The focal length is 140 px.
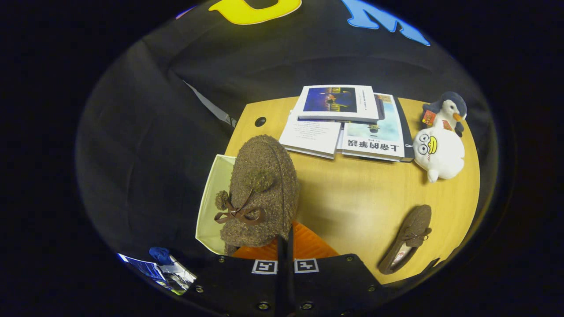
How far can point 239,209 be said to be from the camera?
4.68 inches

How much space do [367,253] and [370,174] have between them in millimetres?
259

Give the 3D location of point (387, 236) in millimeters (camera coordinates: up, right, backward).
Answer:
(-220, 270, -267)

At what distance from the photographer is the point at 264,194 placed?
0.121 meters

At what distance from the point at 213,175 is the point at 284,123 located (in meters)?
0.361

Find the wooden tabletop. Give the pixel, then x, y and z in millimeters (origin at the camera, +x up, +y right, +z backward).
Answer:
(352, 198), at (-107, 180, -357)

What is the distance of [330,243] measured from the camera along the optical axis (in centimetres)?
32.4

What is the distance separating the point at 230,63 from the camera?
1.521 feet

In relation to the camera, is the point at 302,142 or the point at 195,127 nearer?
the point at 302,142

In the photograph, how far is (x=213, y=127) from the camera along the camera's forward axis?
85.4 cm

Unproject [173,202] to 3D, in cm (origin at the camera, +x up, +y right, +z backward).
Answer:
(-26.1, -67.8, -64.1)

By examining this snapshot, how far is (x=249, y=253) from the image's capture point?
0.266 ft

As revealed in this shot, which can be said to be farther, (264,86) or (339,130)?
(264,86)

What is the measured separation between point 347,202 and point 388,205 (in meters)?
0.122

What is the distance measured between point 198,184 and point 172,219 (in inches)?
13.32

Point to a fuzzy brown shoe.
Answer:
[260,189]

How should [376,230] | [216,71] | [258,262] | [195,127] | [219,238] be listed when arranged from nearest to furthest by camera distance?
[258,262] < [376,230] < [219,238] < [216,71] < [195,127]

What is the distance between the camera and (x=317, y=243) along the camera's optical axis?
0.304 feet

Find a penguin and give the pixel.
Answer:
(447,110)

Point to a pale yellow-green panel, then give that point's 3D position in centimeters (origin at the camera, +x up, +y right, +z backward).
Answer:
(209, 207), at (-13.2, -20.7, -33.3)

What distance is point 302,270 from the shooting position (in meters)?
0.057
